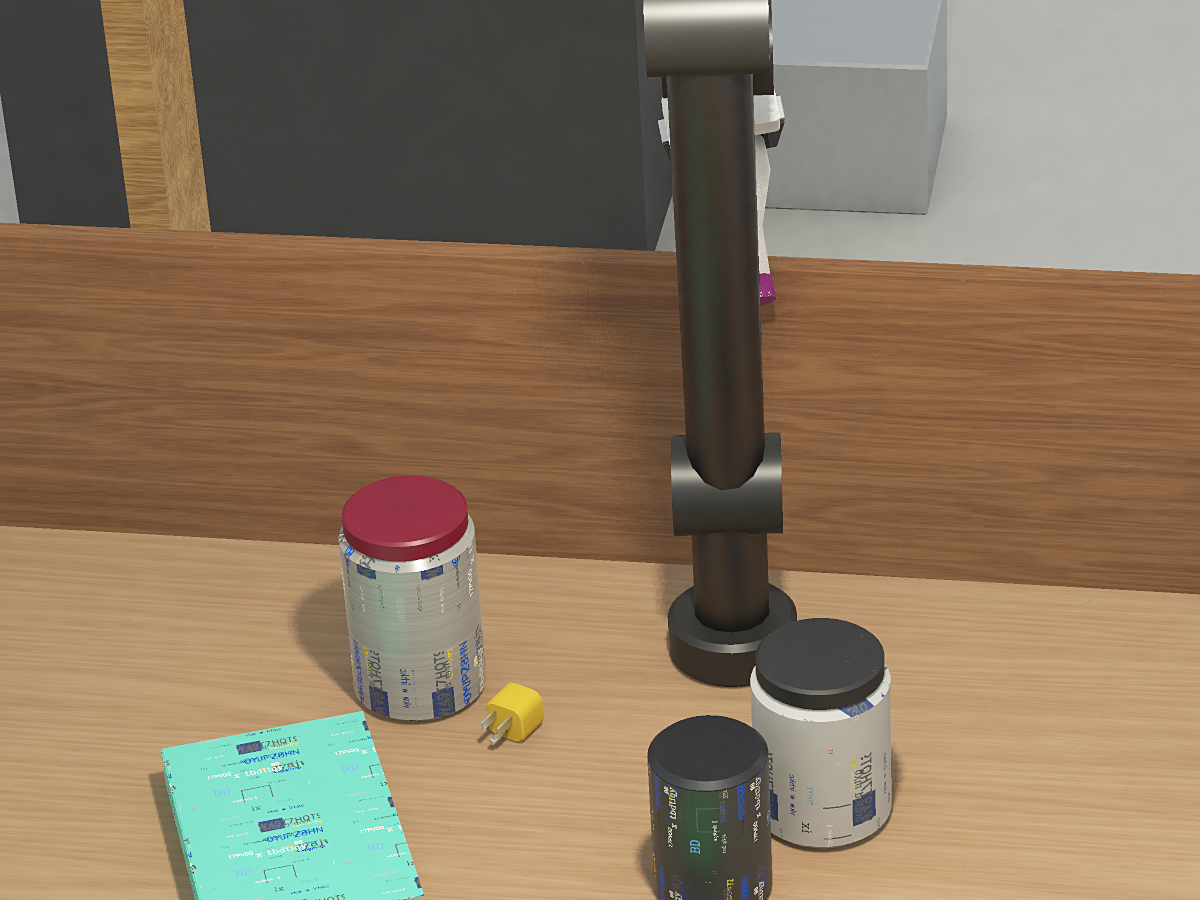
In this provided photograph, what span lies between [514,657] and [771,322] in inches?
13.24

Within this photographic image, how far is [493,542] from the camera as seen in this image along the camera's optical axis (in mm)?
2925

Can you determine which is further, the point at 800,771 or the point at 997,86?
the point at 997,86

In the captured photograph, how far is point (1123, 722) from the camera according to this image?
252.3 centimetres

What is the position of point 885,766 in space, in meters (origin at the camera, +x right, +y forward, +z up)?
(0.180, 2.416, -0.199)

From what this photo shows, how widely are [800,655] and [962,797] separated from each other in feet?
0.530

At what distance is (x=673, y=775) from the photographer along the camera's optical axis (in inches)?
91.40

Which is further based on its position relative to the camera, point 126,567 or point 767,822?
point 126,567

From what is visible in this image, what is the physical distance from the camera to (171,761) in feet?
8.167

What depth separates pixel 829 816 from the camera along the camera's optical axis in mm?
2407

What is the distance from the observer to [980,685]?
256.4cm

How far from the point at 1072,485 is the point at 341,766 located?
2.088 ft

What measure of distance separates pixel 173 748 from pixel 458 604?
208mm

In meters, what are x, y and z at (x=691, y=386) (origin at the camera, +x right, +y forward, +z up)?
(0.058, 2.446, 0.041)

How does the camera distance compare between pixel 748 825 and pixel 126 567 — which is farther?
pixel 126 567

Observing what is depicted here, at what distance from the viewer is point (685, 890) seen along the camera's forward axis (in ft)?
7.748

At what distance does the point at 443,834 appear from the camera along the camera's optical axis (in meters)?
2.460
